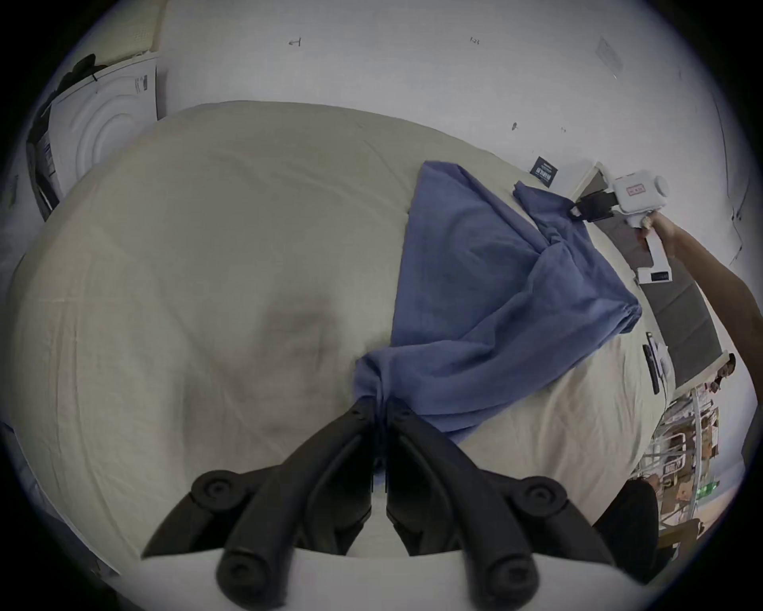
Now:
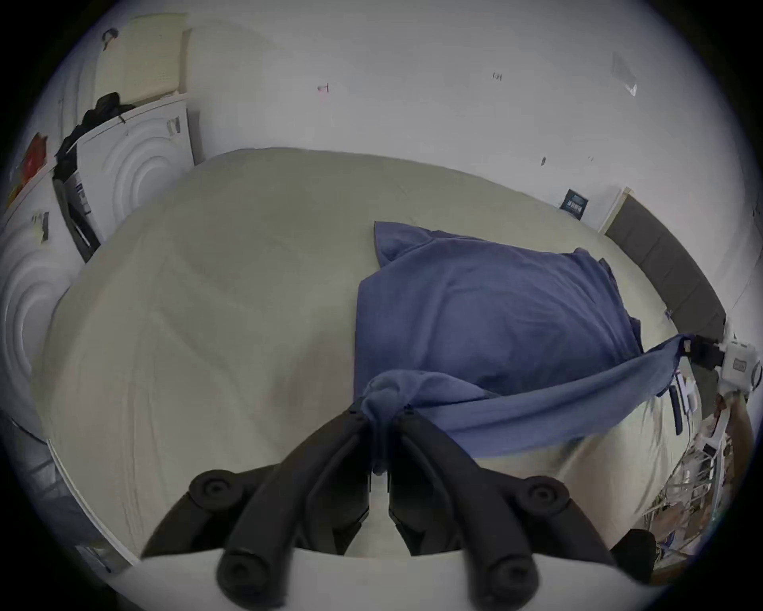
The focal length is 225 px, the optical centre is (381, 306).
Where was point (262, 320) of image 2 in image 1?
[199, 213]
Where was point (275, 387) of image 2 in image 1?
[197, 270]
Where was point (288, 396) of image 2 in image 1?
[210, 278]
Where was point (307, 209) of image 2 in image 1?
[265, 135]
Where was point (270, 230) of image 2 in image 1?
[224, 150]
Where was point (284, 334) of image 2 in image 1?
[219, 221]
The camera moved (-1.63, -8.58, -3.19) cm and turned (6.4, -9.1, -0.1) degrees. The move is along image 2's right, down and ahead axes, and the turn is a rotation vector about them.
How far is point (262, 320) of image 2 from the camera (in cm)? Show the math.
Match in image 1: (199, 213)
Lens distortion: too large to triangulate
Depth by eye ~ 22.4 cm
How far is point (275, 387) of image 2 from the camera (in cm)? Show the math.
Match in image 1: (197, 270)
Lens distortion: too large to triangulate
Depth by eye ~ 18.4 cm
